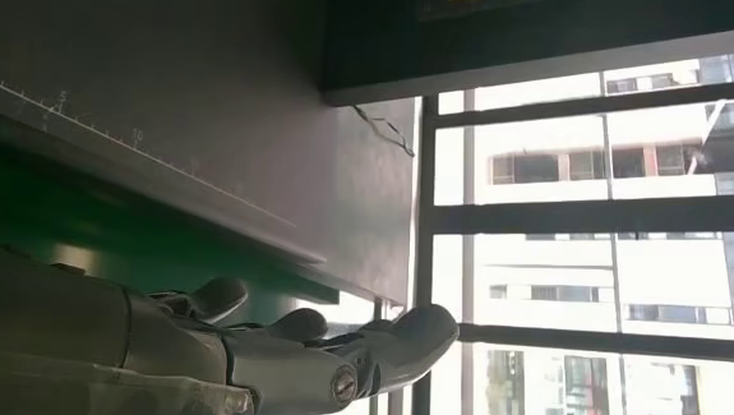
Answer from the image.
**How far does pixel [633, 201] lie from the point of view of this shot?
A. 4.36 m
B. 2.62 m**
B

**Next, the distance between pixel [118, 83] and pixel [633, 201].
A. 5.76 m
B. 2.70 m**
B

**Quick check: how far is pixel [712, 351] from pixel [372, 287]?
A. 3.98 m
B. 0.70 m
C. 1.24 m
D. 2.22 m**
D

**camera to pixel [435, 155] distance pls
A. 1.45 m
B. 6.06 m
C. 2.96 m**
C

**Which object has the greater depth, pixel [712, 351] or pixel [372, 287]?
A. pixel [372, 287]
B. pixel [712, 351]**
B

